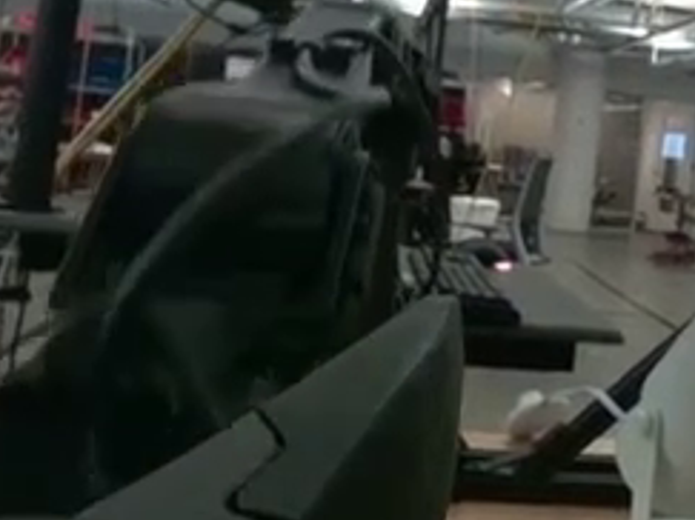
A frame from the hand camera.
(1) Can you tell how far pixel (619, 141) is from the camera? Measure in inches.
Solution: Around 208.7 inches.
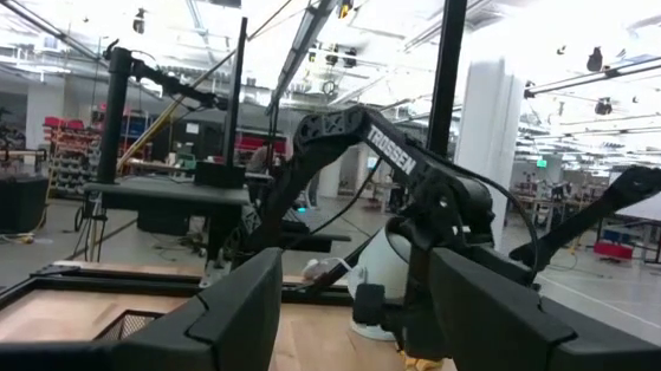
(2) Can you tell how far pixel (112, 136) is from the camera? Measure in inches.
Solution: Around 42.0 inches.
